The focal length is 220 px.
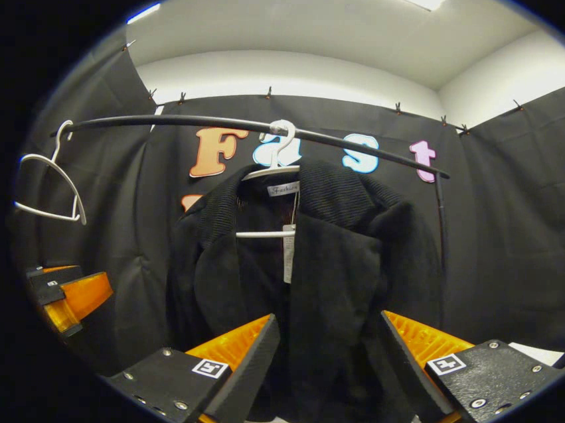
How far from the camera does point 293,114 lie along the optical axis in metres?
1.06

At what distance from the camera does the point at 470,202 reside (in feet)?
3.05

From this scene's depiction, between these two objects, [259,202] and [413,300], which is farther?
[259,202]

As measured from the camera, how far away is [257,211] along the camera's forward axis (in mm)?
313

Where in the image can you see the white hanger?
[271, 172]

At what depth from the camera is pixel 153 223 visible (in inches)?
35.16

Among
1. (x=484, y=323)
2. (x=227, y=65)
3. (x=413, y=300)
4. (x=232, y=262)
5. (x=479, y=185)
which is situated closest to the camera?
(x=413, y=300)

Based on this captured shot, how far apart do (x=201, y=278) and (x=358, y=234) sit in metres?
0.21

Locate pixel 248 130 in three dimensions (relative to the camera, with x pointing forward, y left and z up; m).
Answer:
(0.311, 0.058, 0.143)

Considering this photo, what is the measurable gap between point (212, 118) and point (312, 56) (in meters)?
2.62

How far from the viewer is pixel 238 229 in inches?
11.78

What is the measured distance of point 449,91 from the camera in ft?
5.68

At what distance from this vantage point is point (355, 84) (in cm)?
192.3

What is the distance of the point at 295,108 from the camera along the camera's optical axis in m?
1.07

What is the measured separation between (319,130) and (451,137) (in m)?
0.94

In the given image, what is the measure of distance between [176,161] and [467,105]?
115.43 inches

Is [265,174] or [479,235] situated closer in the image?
[265,174]

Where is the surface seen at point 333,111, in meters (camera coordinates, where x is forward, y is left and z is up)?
(1.060, -0.262, 0.652)
